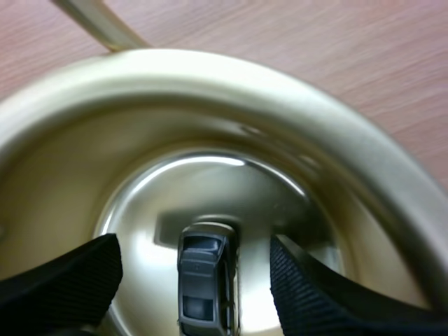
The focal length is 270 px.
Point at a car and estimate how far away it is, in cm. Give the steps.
Pixel: (204, 281)
Edges: (178, 279), (234, 279)
Size in pixels = 234 - 178 = 56 px
Actual size ≈ 2.5 cm
Distance from the camera = focal length · actual size / size in pixels = 270 · 2.5 / 56 = 12.1 cm
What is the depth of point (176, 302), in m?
0.14
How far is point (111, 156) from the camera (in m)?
0.12
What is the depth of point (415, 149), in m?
0.11
